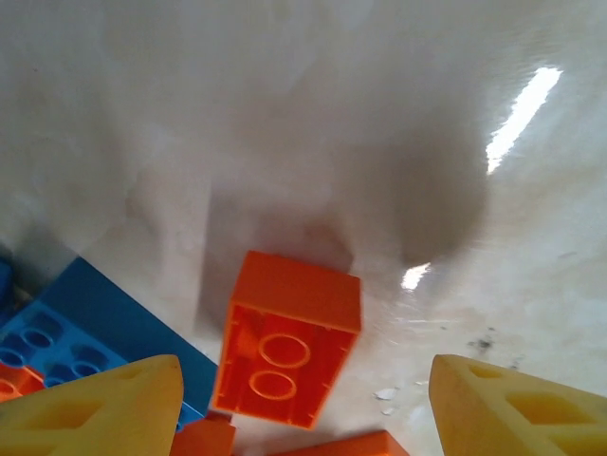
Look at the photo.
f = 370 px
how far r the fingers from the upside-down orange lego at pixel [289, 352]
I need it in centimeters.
0.8 centimeters
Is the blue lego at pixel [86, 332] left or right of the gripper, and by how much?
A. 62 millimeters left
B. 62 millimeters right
A
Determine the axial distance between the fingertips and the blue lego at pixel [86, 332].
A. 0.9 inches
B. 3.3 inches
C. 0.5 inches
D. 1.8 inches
C
